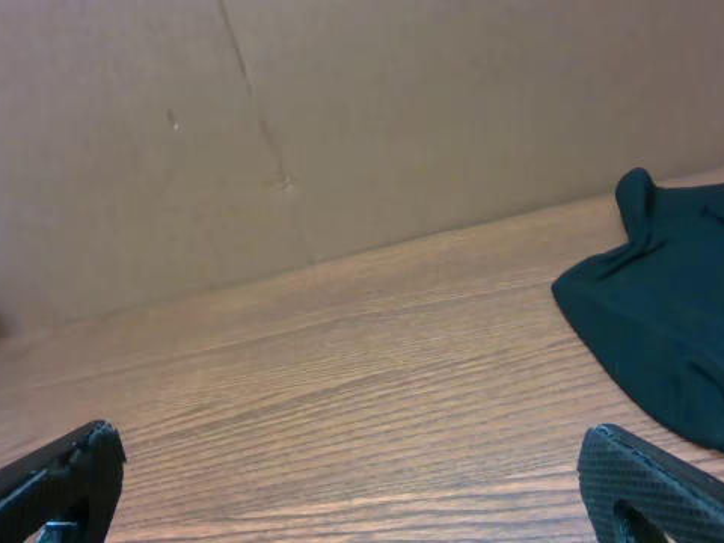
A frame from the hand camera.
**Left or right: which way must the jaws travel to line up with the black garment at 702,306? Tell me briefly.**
Pretty sure it's right.

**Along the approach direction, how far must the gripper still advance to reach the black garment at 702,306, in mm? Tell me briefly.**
Estimated 243 millimeters.

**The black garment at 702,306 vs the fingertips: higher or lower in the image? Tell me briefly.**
The black garment at 702,306 is higher in the image.

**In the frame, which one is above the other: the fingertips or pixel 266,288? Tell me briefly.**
Pixel 266,288 appears above the fingertips in the frame.

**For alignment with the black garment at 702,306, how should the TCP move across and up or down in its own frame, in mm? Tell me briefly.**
You'd move 257 millimeters to the right and 102 millimeters down.

